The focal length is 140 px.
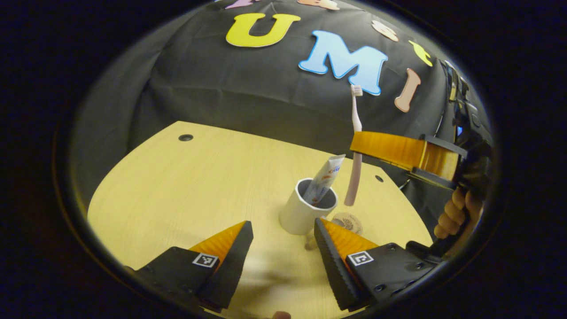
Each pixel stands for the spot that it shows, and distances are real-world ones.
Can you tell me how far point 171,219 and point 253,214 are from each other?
17.2 centimetres

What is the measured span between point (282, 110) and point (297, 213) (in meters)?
0.474

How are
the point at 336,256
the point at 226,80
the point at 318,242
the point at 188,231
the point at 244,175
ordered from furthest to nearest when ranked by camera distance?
1. the point at 226,80
2. the point at 244,175
3. the point at 188,231
4. the point at 318,242
5. the point at 336,256

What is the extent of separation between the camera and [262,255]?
19.1 centimetres

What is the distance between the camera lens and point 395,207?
0.427 meters

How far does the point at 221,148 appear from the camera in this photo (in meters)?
0.447

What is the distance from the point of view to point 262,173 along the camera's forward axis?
39.4cm

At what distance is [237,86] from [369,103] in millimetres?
595

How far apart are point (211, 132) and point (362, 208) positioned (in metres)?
0.645

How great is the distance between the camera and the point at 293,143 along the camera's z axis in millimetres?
637

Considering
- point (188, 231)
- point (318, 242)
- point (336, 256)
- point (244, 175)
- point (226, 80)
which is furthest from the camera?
point (226, 80)

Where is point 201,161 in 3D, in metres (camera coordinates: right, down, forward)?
(-0.231, -0.004, 0.354)

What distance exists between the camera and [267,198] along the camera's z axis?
318mm

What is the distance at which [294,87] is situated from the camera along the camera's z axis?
48.6cm

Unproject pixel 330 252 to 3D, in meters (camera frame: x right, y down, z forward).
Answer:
(0.034, 0.074, 0.080)

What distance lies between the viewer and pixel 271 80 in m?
0.471

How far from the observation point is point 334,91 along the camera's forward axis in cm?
48.6

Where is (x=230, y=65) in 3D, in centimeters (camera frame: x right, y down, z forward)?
(-21.7, -45.7, 41.9)

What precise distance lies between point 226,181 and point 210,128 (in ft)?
1.240

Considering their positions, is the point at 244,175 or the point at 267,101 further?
the point at 267,101

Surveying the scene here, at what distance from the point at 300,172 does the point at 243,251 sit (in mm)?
371

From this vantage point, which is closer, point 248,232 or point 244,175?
point 248,232

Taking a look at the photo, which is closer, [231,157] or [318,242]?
[318,242]
